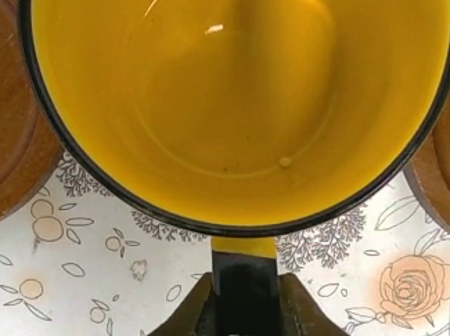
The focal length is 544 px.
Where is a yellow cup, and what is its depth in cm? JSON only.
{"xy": [241, 47], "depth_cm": 16.9}
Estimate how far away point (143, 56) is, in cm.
16.3
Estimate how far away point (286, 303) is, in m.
0.12
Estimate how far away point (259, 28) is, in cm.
16.7
